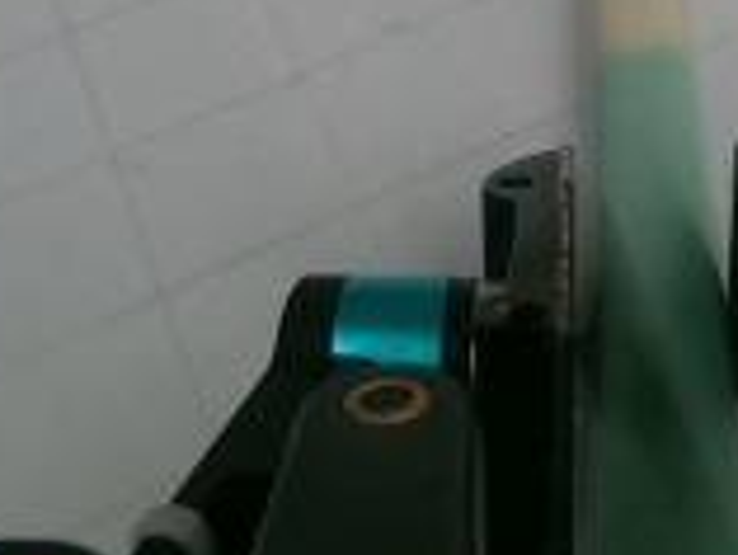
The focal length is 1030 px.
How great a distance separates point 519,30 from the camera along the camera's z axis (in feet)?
0.41

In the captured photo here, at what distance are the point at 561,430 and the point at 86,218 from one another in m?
0.07

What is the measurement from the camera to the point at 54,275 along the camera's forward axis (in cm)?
12.3

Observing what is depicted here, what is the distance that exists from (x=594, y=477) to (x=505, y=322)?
2.5 centimetres

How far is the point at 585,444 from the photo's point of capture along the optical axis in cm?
9.0

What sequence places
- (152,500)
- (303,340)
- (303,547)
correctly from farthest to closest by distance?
1. (152,500)
2. (303,340)
3. (303,547)

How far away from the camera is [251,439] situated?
2.86 inches

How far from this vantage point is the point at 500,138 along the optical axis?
11.9 cm

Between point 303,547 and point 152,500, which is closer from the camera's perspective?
point 303,547

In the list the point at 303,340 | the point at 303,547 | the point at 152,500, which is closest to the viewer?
the point at 303,547

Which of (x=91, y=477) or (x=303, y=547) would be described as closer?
(x=303, y=547)

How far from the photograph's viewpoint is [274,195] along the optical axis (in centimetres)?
12.2

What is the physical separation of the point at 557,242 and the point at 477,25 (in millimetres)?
56

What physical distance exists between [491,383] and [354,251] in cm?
5.0

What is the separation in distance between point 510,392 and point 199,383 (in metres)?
0.05

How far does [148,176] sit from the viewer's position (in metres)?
0.12

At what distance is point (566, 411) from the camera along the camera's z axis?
0.07 meters

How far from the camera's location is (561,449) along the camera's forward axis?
7.1 centimetres

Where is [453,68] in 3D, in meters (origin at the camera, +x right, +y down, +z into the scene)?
(0.011, -0.026, 0.123)

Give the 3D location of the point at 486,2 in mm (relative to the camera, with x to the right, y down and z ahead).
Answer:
(15, -35, 126)

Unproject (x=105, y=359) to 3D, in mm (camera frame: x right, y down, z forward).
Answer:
(-28, 9, 118)
